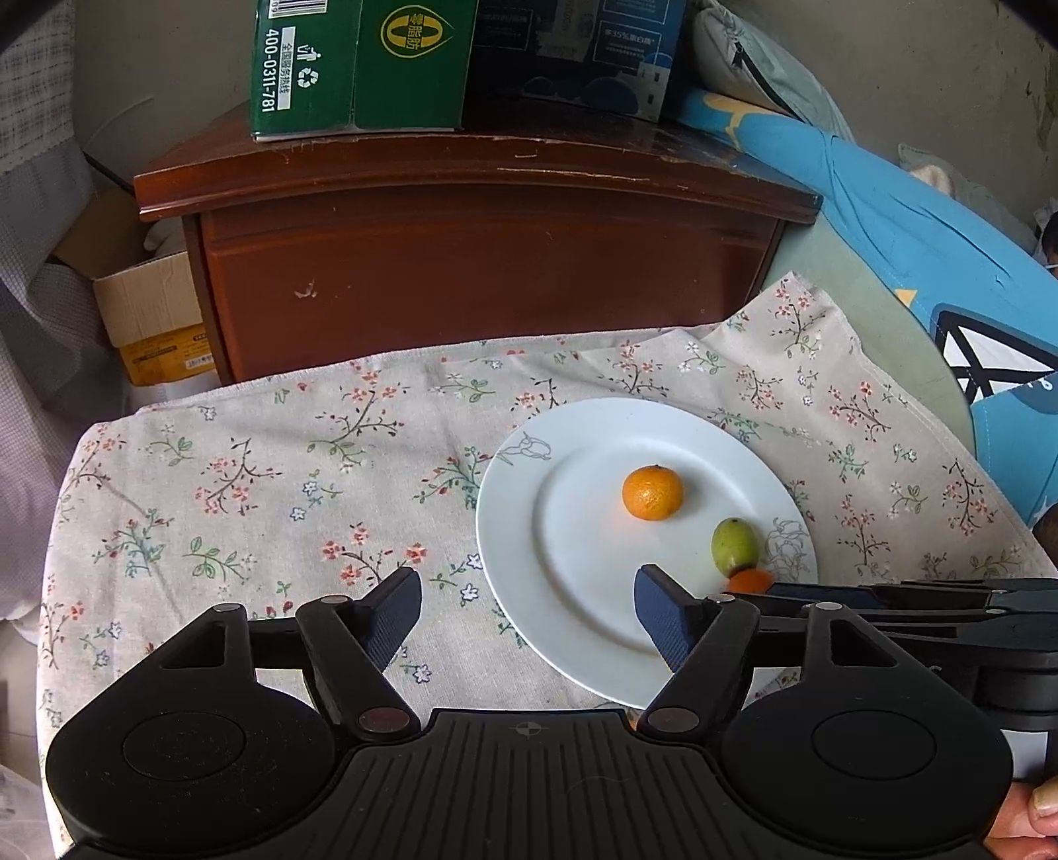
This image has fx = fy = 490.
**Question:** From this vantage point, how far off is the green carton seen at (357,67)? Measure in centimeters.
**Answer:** 17.5 centimeters, roughly.

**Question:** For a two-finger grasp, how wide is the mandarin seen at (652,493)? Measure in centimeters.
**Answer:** Best guess: 3.5 centimeters.

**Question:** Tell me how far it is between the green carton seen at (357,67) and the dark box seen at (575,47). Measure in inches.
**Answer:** Best guess: 12.7 inches.

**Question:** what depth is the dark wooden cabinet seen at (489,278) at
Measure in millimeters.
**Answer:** Maybe 314 millimeters.

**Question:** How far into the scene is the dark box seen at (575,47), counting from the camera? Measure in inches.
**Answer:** Its depth is about 14.6 inches.

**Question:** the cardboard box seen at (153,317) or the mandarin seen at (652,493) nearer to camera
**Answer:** The mandarin, I think.

